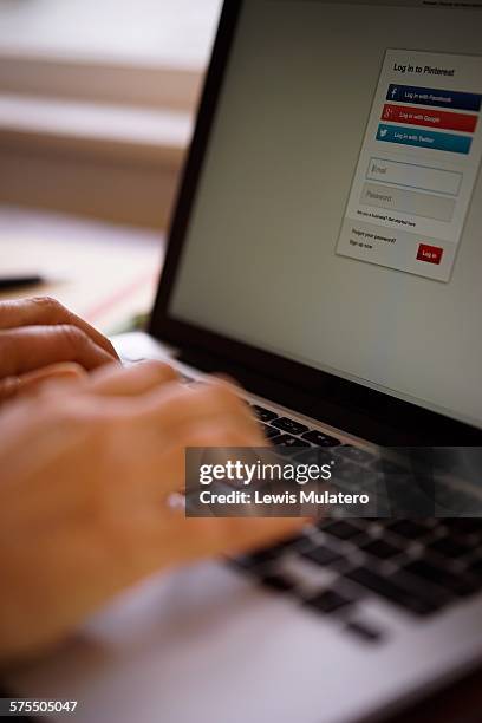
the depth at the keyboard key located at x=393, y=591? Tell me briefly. 0.48 meters from the camera.
